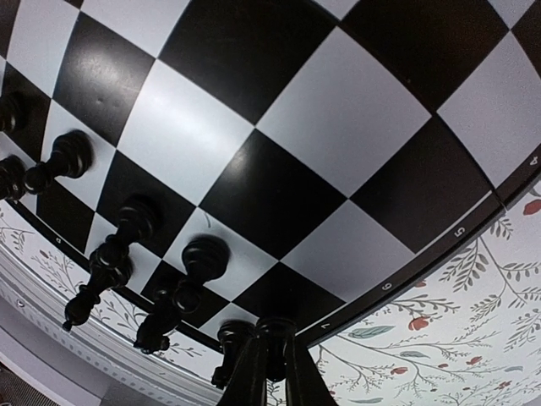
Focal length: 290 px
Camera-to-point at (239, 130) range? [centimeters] 7.1
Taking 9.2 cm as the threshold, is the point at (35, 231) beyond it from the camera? yes
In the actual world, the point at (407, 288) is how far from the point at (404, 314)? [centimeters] 4.2
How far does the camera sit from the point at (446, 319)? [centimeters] 12.3
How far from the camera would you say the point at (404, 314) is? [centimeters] 12.3
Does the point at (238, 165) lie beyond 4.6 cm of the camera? yes
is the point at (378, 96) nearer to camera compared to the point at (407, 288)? yes
